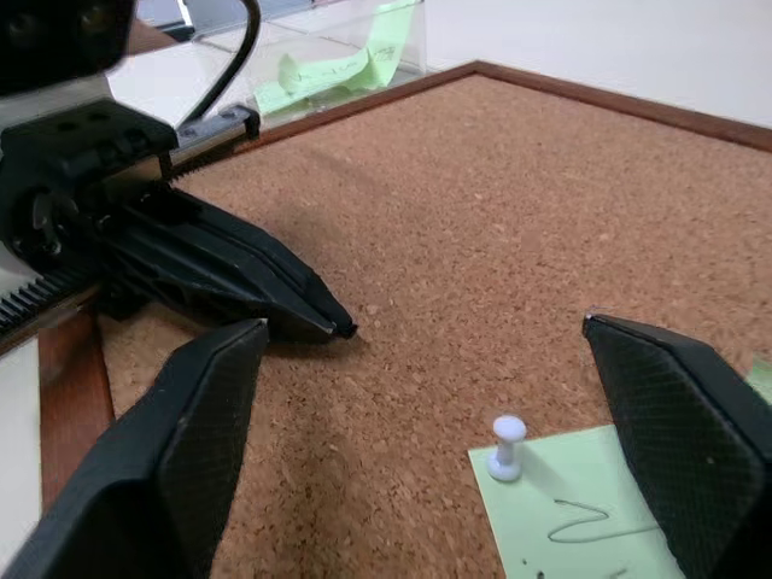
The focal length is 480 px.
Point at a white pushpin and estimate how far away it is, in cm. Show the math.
Location: (506, 448)
Opposite edges: (503, 480), (511, 415)
Span in the image = sqrt((511 - 503)^2 + (480 - 415)^2) = 65 px
Physical span: about 1.5 cm
Depth = focal length * physical span / span in the image = 480 * 1.5 / 65 = 11.1 cm
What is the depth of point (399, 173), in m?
0.225
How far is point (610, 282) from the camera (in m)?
0.149
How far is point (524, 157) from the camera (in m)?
0.222
